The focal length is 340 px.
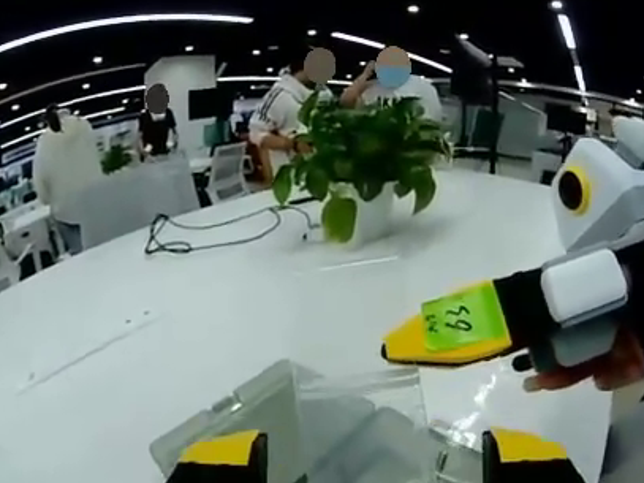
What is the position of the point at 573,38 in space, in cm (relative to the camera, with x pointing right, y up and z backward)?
(331.1, 310.1, -307.4)

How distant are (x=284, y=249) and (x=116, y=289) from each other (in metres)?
0.364

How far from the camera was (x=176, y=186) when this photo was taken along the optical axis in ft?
3.710

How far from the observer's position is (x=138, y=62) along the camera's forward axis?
446.0cm

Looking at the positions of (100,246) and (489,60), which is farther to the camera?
(489,60)

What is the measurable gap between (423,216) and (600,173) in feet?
2.462

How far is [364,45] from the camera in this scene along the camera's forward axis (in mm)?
4685

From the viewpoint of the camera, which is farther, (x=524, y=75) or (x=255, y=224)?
(x=524, y=75)

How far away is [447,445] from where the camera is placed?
0.188m

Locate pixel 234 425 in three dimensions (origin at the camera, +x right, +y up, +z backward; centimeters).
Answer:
(-7.9, -15.1, -24.6)

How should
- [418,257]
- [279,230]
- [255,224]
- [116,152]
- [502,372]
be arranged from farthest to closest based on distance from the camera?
[116,152]
[255,224]
[279,230]
[418,257]
[502,372]

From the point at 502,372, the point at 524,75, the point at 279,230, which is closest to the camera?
the point at 502,372

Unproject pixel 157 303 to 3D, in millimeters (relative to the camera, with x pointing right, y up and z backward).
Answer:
(-282, -94, -512)

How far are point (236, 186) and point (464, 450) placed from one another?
299.8 centimetres

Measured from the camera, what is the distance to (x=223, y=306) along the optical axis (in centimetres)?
48.5

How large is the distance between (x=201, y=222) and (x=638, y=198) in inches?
39.10

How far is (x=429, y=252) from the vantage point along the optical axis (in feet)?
2.045

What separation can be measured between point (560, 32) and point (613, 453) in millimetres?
5267

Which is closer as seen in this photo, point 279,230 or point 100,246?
point 279,230

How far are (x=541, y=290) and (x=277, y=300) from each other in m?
0.425

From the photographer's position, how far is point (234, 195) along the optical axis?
2970 mm

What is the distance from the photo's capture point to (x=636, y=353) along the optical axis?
4.10 inches

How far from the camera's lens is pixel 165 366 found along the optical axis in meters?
0.358
